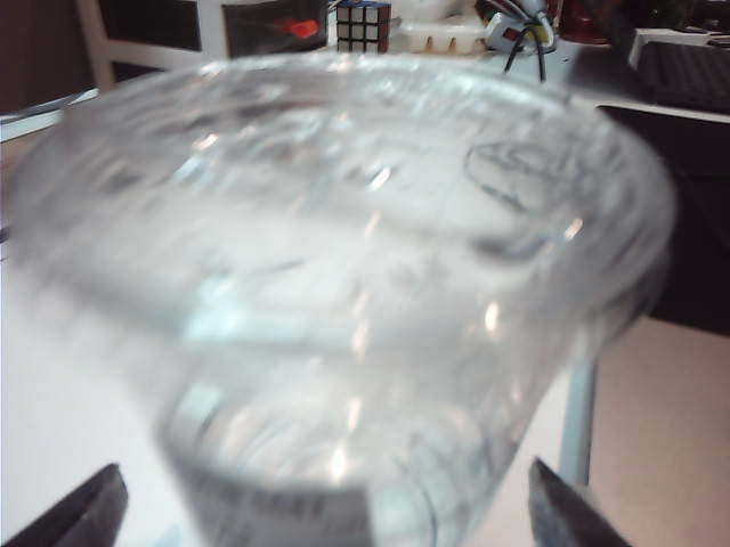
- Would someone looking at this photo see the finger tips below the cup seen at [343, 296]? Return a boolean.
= true
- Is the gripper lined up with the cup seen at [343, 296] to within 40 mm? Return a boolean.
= false
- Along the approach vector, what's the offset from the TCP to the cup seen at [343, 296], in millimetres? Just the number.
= 151
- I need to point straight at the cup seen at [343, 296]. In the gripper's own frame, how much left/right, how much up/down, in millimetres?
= 7 to the left and 53 down
